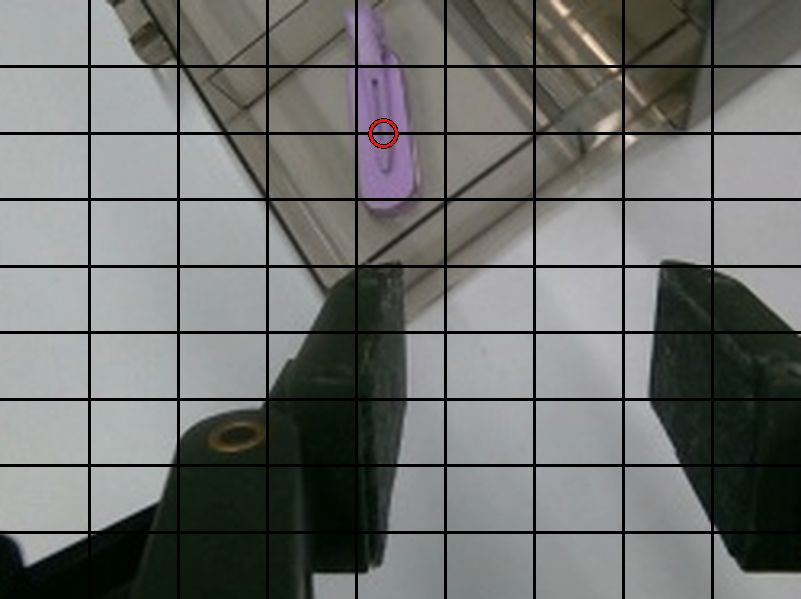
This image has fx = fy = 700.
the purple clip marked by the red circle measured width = 1.3 cm
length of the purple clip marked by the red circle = 5.5 cm
